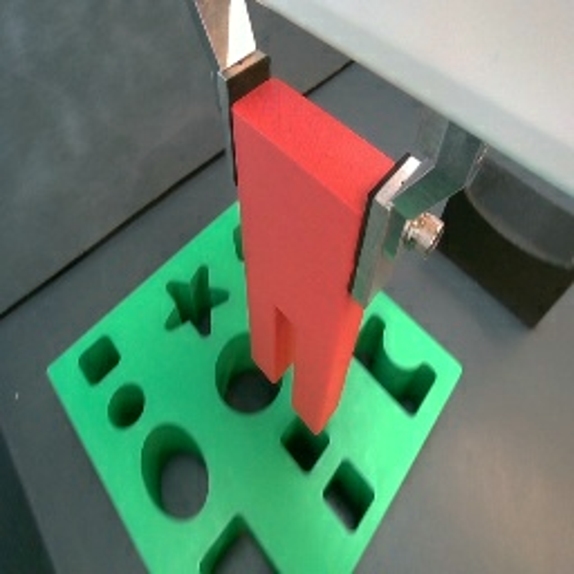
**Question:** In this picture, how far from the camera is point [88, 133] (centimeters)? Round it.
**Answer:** 37 cm.

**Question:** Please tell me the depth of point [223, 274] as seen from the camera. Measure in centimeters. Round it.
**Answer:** 31 cm.

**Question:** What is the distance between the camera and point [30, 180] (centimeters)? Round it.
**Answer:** 34 cm.

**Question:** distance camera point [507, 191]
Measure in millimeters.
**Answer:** 397 mm.

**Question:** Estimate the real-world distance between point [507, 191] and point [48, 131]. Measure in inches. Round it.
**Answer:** 20 in.

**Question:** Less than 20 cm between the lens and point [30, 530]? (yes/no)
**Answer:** No.

